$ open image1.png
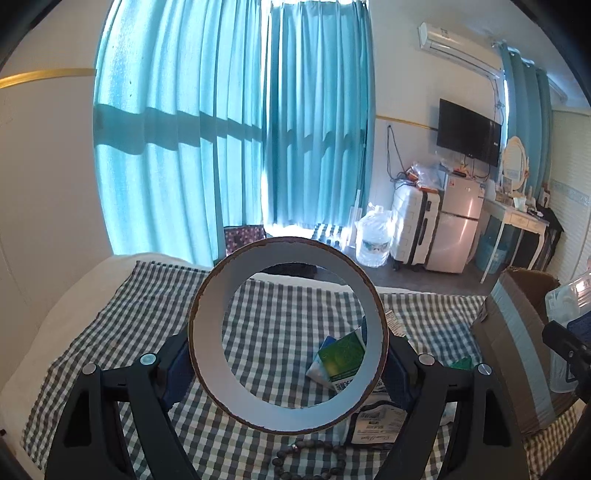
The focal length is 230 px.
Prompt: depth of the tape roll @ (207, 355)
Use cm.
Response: Approximately 8.9 cm

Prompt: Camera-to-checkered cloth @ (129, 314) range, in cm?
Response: Approximately 36.6 cm

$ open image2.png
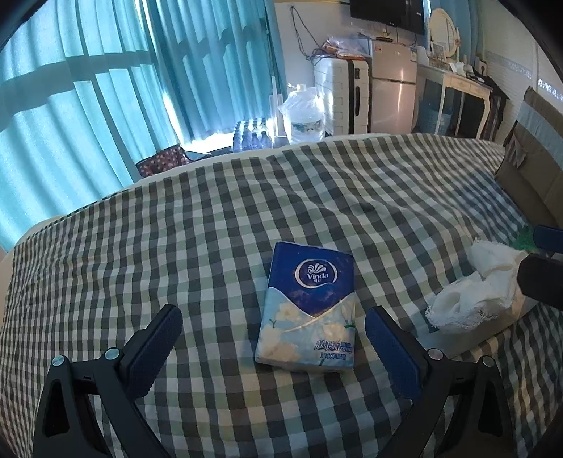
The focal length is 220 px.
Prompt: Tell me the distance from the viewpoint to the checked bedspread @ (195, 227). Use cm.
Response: Approximately 18.0 cm

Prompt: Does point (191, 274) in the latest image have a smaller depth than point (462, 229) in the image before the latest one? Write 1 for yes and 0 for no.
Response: 1

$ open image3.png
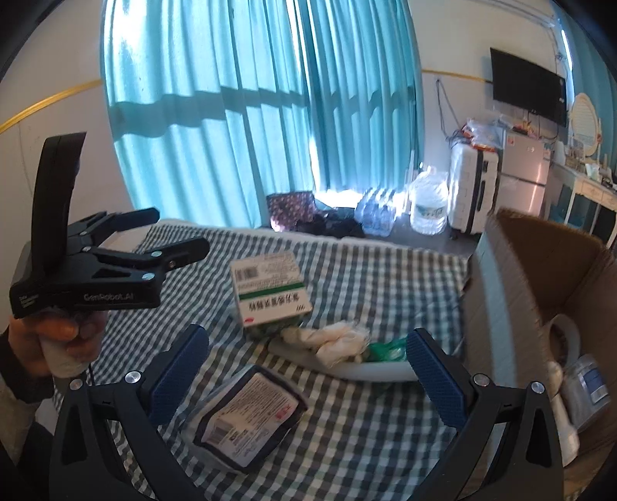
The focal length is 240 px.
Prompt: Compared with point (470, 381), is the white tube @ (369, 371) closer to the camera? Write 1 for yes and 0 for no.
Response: 0

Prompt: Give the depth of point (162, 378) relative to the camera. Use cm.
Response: Approximately 6.6 cm

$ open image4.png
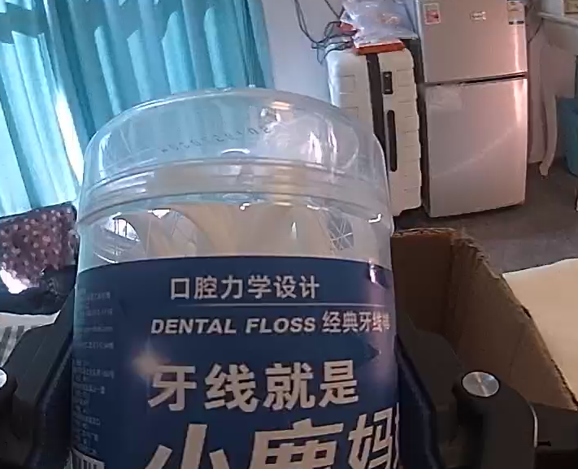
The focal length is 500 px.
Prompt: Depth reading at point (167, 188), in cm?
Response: Approximately 7.7 cm

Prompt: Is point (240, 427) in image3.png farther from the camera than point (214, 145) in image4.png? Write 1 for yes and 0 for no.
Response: 1

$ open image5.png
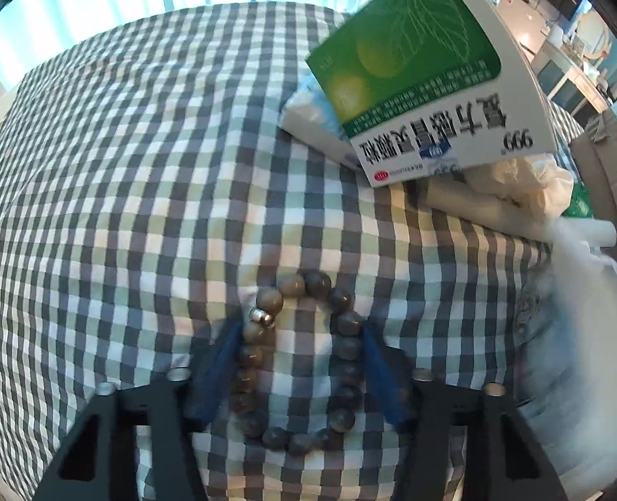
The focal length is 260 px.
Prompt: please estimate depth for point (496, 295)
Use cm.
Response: Approximately 12.4 cm

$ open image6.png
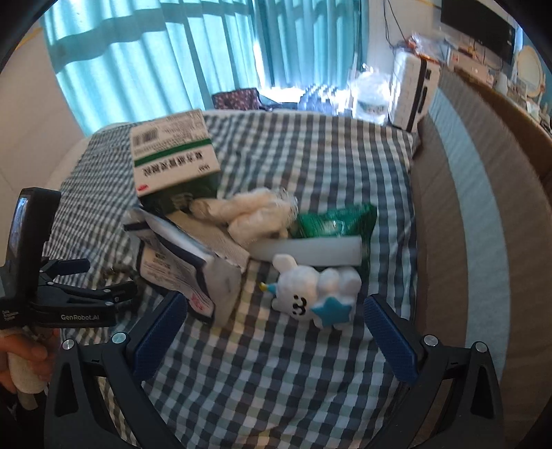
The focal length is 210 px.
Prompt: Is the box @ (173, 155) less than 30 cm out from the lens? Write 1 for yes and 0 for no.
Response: 1

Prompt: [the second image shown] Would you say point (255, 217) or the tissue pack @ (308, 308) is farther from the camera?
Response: Point (255, 217)

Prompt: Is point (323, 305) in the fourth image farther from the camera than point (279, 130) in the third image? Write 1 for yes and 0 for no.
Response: 0

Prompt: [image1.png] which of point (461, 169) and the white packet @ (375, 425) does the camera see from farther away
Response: Point (461, 169)

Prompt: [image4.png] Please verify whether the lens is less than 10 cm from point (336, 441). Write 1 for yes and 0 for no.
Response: 1

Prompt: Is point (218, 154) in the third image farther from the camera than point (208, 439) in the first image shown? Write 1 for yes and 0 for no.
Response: 1

